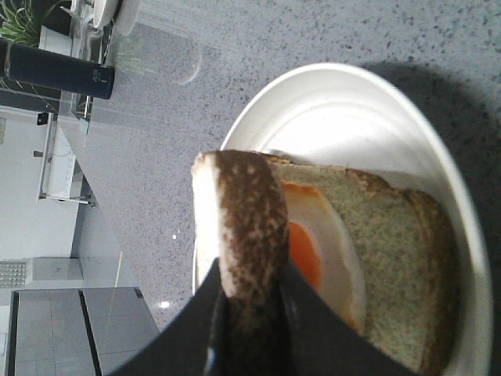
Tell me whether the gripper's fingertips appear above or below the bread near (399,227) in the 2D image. The gripper's fingertips appear below the bread near (399,227) in the 2D image.
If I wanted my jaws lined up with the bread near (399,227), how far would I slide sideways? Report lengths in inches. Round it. 2 inches right, more or less.
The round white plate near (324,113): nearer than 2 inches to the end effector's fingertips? no
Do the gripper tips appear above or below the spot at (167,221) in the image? In the image, the gripper tips are below the spot at (167,221).
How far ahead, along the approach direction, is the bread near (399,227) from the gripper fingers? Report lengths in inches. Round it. 1 inch more.
